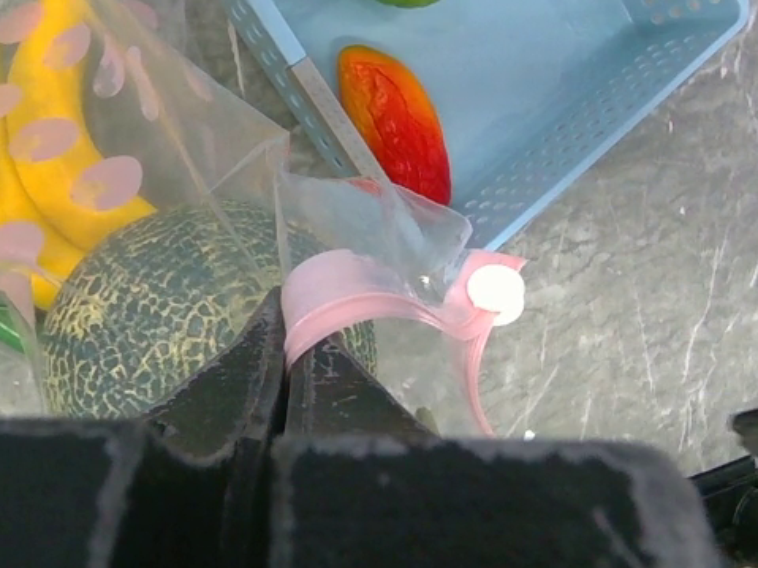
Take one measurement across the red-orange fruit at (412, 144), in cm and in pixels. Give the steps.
Real size: about 11.2 cm
Opposite edges: (350, 46), (450, 202)
Size in the image = sqrt((450 - 350)^2 + (202 - 46)^2) = 185 px
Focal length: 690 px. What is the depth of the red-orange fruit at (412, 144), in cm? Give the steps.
Depth = focal length * real size / size in the image = 690 * 11.2 / 185 = 41.8 cm
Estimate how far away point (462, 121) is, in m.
0.463
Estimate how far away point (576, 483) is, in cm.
3.2
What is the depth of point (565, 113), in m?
0.488
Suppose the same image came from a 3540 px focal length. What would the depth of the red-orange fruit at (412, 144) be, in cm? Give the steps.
Depth = focal length * real size / size in the image = 3540 * 11.2 / 185 = 214.3 cm
